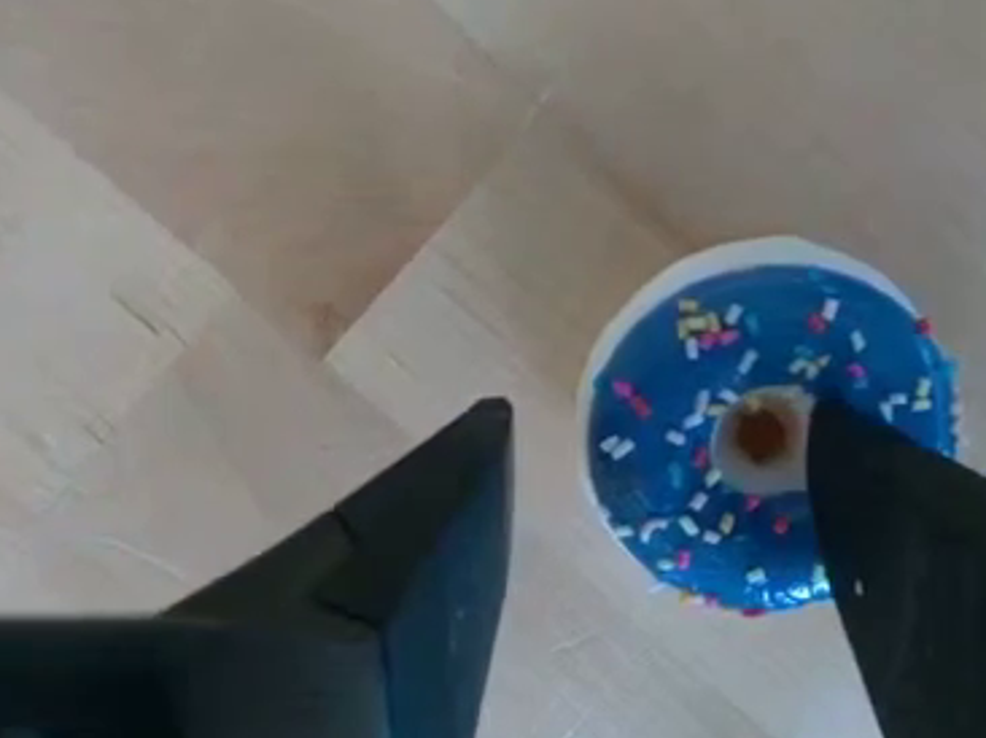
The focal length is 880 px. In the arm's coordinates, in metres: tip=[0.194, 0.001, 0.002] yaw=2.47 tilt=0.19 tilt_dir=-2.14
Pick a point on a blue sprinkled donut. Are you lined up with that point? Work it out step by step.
Blue sprinkled donut: pixel (715, 429)
Going straight down, the gripper lands at: (676, 453)
Error right in the picture ≈ 0.004 m
Error up in the picture ≈ 0.006 m
Picture right, in the arm's axes = (cos(yaw), sin(yaw)) = (cos(2.47), sin(2.47)) = (-0.783, 0.622)
Picture up, in the arm's axes = (-sin(yaw), cos(yaw)) = (-0.622, -0.783)
Move = error right × picture right + error up × picture up = 0.004 × (-0.783, 0.622) + 0.006 × (-0.622, -0.783) = (-0.007, -0.002) m
Goal = tip + move = (0.194, 0.001) + (-0.007, -0.002) = (0.187, -0.001) m
Length of the move = √((-0.007)² + (-0.002)²) = 0.007 m
Lined up (within 0.02 m)? 0.007 < 0.02, so yes
